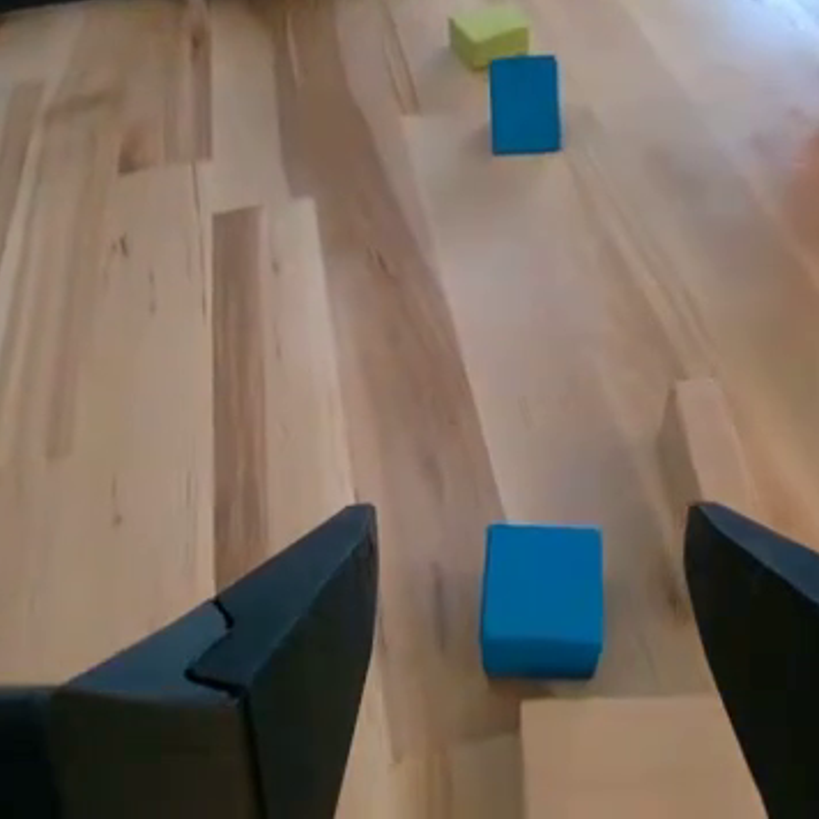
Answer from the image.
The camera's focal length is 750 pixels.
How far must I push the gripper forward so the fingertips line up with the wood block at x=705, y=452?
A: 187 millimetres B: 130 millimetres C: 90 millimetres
C
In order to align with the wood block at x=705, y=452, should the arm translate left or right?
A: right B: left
A
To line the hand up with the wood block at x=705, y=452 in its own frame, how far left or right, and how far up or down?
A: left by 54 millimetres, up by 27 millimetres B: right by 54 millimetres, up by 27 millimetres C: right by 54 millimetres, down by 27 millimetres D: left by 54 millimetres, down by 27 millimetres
C
